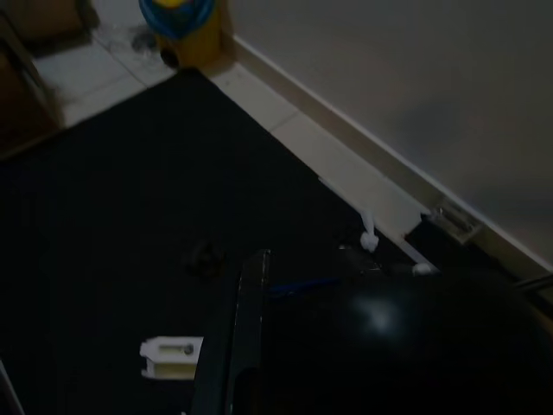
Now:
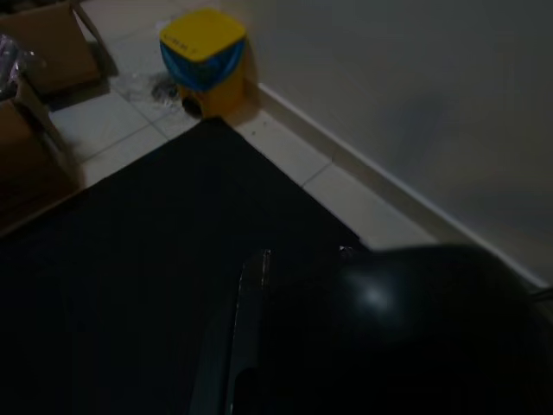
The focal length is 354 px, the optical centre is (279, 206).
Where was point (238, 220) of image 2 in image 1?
[206, 159]
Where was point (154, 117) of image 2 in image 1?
[133, 66]
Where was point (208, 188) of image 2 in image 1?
[181, 131]
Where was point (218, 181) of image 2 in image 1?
[190, 126]
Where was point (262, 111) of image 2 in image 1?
[237, 64]
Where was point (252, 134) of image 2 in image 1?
[226, 84]
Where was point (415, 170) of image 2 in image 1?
[372, 112]
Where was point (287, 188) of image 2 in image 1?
[256, 133]
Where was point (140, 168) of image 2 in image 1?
[117, 112]
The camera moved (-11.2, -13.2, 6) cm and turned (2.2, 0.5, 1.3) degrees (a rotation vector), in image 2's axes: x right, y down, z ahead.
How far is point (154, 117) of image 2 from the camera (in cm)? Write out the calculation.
Match in image 1: (133, 66)
Lens distortion: small
With the camera's turn undone = (133, 66) rotated by (-2.2, -0.5, -1.3) degrees = (129, 84)
Parallax in y = 84 - 117 = -33 px
Pixels from centre = 84 - 206 = -122 px
Depth = (focal length * move down - pixels from centre * move ahead) / parallax = (354 * (-13.2) - (-122) * 6) / (-33) = (-4672.8 - (-732)) / (-33) = -3940.8 / (-33) = 119.4 cm
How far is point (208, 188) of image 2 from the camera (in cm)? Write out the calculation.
Match in image 1: (181, 131)
Lens distortion: small
With the camera's turn undone = (181, 131) rotated by (-2.2, -0.5, -1.3) degrees = (177, 147)
Parallax in y = 147 - 188 = -41 px
Pixels from centre = 147 - 206 = -59 px
Depth = (focal length * move down - pixels from centre * move ahead) / parallax = (354 * (-13.2) - (-59) * 6) / (-41) = (-4672.8 - (-354)) / (-41) = -4318.8 / (-41) = 105.3 cm
